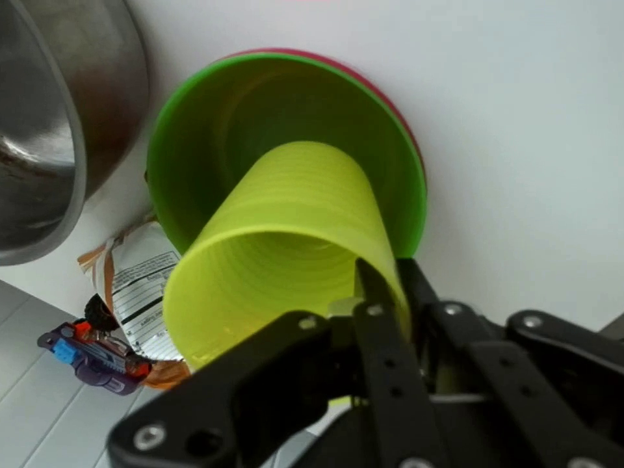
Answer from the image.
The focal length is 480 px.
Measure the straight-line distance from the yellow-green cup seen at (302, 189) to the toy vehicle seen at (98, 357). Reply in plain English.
The 3D distance between the yellow-green cup seen at (302, 189) and the toy vehicle seen at (98, 357) comes to 22.9cm.

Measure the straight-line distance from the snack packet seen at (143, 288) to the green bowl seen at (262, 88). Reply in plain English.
The 3D distance between the snack packet seen at (143, 288) and the green bowl seen at (262, 88) comes to 13.0cm.

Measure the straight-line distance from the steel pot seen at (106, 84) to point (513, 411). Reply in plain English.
The 3D distance between the steel pot seen at (106, 84) and point (513, 411) comes to 18.0cm.

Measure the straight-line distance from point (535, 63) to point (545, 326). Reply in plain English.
The 3D distance between point (535, 63) and point (545, 326) comes to 12.8cm.

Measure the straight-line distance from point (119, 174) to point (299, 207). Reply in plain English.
The 3D distance between point (119, 174) and point (299, 207) comes to 17.1cm.

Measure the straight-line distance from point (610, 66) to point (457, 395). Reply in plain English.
The 3D distance between point (610, 66) and point (457, 395) comes to 16.5cm.

